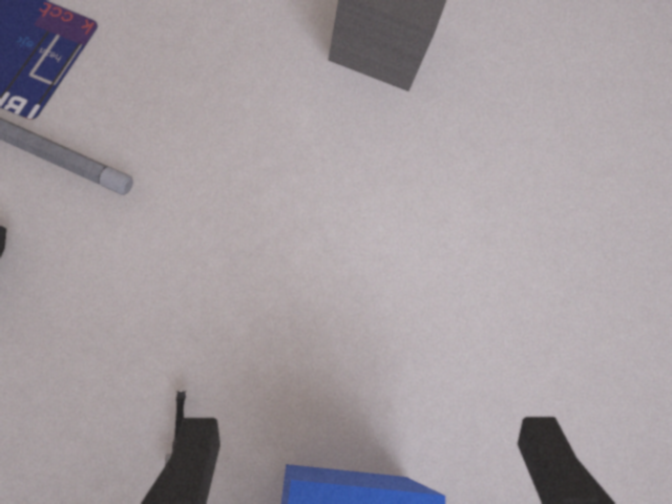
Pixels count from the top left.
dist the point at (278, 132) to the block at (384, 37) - 5.9 cm
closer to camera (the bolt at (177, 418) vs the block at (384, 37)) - The bolt
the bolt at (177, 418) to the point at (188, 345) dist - 2.6 cm
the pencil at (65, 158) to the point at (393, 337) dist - 14.5 cm
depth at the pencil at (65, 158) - 20.2 cm
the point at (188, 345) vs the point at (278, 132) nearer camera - The point at (188, 345)
